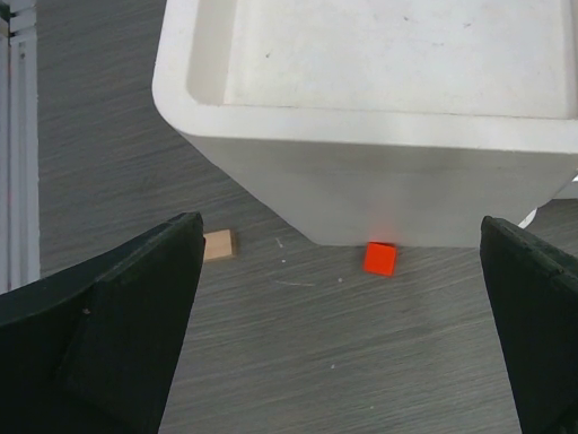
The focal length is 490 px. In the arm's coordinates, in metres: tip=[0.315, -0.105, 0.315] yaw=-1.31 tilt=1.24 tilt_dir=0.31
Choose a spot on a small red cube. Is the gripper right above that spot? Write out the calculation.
Small red cube: at (379, 252)
Spot straight below the gripper: (388, 308)
Offset right in the picture ≈ -0.005 m
Offset up in the picture ≈ 0.044 m
Picture right, in the arm's axes = (cos(yaw), sin(yaw)) = (cos(-1.31), sin(-1.31)) = (0.258, -0.966)
Picture up, in the arm's axes = (-sin(yaw), cos(yaw)) = (0.966, 0.258)
Move = offset right * picture right + offset up * picture up = -0.005 * (0.258, -0.966) + 0.044 * (0.966, 0.258) = (0.041, 0.016) m
Goal = tip + move = (0.315, -0.105) + (0.041, 0.016) = (0.356, -0.089) m
Length of the move = sqrt(0.041^2 + 0.016^2) = 0.044 m
Lined up (within 0.02 m)? 0.044 >= 0.02, so no
